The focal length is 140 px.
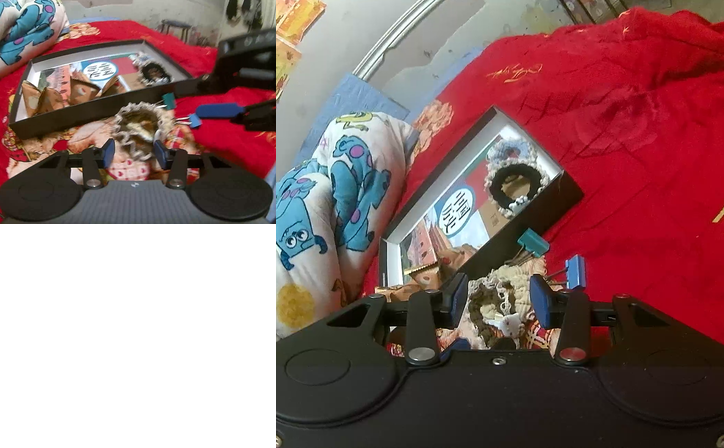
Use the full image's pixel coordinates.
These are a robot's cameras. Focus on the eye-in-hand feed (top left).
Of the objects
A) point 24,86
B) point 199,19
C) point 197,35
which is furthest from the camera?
point 197,35

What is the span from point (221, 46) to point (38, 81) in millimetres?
335

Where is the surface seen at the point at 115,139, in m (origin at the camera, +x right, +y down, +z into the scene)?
(-0.030, 0.037, 0.187)

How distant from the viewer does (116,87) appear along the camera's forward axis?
198mm

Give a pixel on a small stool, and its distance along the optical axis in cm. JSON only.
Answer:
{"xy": [175, 25], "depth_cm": 109.8}

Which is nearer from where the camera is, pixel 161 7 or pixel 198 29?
pixel 161 7

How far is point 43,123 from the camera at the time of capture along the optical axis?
165 mm

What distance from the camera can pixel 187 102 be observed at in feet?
0.81

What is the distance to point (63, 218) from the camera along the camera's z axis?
3.5 cm

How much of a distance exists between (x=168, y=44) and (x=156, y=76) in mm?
254

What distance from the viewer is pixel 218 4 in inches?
66.76

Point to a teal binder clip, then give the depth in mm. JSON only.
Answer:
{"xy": [168, 100], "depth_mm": 230}

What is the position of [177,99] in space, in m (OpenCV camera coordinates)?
(0.071, -0.022, 0.251)

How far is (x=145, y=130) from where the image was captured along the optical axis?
0.606 feet

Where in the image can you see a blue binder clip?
[194,120]

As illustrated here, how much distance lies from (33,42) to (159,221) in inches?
19.37

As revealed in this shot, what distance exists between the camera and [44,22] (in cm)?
30.6

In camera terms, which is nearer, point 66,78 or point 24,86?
point 24,86

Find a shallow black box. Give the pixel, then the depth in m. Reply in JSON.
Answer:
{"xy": [91, 108], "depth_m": 0.187}

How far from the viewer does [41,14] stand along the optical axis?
289mm

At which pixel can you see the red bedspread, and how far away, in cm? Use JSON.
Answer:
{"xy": [223, 138], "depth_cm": 18.8}

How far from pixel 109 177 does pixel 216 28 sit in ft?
9.96

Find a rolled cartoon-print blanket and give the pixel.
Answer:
(23, 25)
